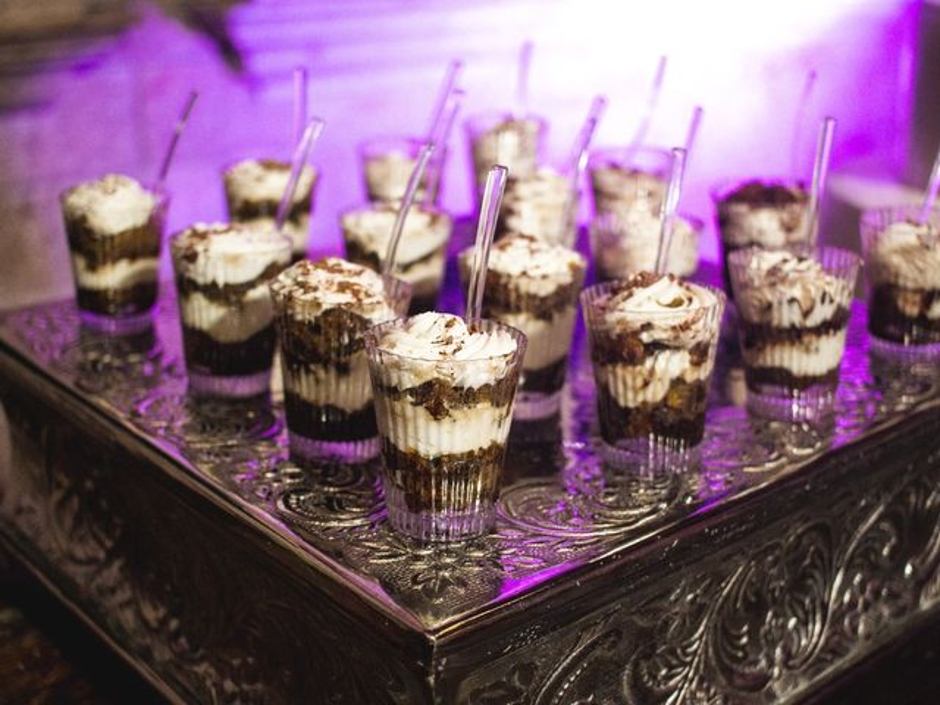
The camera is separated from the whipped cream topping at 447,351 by 22.4 inches.
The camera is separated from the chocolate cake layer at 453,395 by 21.9 inches.
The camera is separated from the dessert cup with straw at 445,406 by 21.9 inches.
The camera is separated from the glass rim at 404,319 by 23.4 inches.
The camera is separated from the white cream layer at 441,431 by 22.0 inches.
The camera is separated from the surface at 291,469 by 24.6 inches.
